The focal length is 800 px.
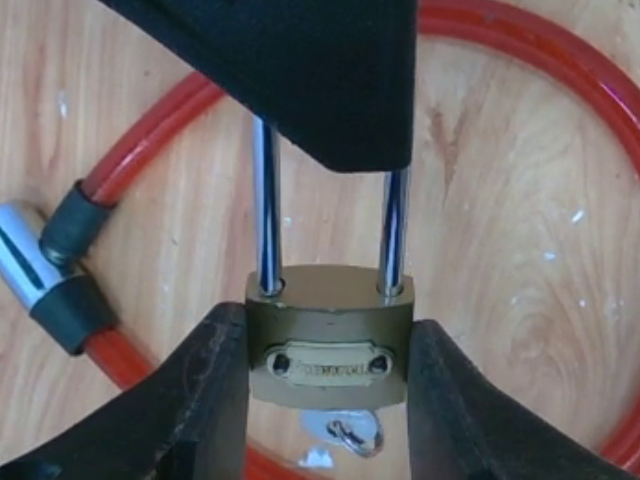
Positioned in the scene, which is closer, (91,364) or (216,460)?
(216,460)

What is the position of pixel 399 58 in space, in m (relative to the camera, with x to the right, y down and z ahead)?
(0.010, -0.024, 0.104)

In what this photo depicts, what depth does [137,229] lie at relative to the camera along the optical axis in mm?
292

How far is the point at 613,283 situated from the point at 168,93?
6.03 inches

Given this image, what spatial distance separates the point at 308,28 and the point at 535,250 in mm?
147

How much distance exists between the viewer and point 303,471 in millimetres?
275

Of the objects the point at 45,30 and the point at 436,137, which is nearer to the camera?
the point at 436,137

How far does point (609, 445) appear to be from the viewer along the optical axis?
0.224 metres

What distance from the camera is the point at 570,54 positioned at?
210 mm

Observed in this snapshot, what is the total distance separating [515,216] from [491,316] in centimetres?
3.1

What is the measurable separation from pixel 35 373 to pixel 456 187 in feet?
0.628

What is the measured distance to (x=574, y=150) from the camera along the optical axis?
0.727 feet

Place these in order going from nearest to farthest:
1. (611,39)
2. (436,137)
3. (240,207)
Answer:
1. (611,39)
2. (436,137)
3. (240,207)

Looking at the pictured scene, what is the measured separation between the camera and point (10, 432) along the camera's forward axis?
0.336 meters

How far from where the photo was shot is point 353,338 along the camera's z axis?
0.458 feet

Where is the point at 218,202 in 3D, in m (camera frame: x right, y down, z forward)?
(-0.035, -0.013, 0.276)

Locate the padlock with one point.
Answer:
[332, 366]

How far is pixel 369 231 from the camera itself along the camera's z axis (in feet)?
0.827
